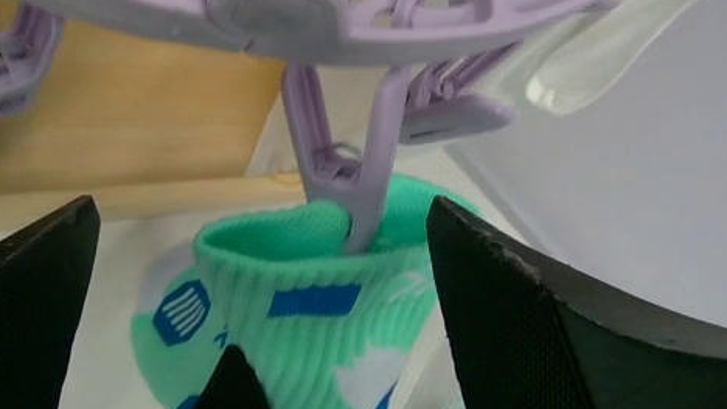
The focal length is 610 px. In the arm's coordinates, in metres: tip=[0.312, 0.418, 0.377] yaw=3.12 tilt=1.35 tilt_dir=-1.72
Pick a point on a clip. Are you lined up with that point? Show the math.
Clip: pixel (345, 173)
Going straight down, the gripper lands at: (223, 227)
Gap right in the image ≈ 0.025 m
Gap up in the image ≈ 0.012 m
Image right, in the arm's axes = (cos(yaw), sin(yaw)) = (cos(3.12), sin(3.12)) = (-1.000, 0.022)
Image up, in the arm's axes = (-sin(yaw), cos(yaw)) = (-0.022, -1.000)
Move = gap right × image right + gap up × image up = 0.025 × (-1.000, 0.022) + 0.012 × (-0.022, -1.000) = (-0.025, -0.011) m
Target = tip + move = (0.312, 0.418) + (-0.025, -0.011) = (0.287, 0.407) m
Distance to move = √((-0.025)² + (-0.011)²) = 0.027 m
Lined up (within 0.02 m)? 0.027 ≥ 0.02, so no
